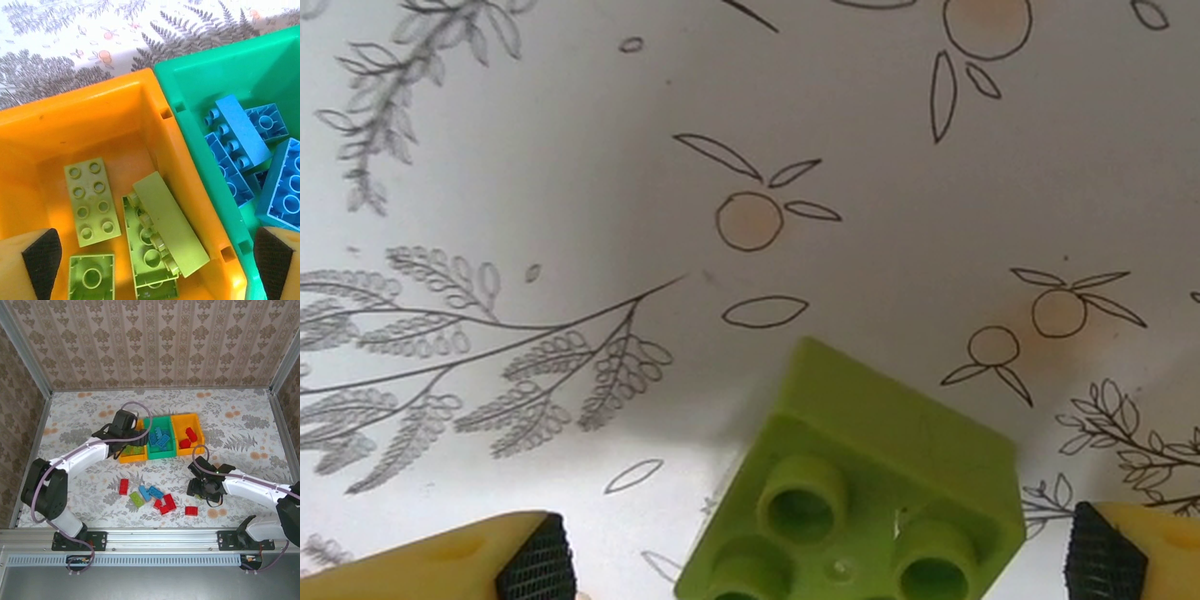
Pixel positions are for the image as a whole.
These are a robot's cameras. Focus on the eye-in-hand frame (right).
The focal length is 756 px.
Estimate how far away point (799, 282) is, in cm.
9.7
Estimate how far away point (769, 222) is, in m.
0.095
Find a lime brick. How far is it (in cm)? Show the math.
Pixel: (854, 544)
Opposite edges: (735, 473), (978, 599)
Size in the image = √((978 − 735)² + (599 − 473)²) = 274 px
Physical size ≈ 3.0 cm
Depth = focal length × physical size / size in the image = 756 × 3.0 / 274 = 8.3 cm
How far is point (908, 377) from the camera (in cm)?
9.9
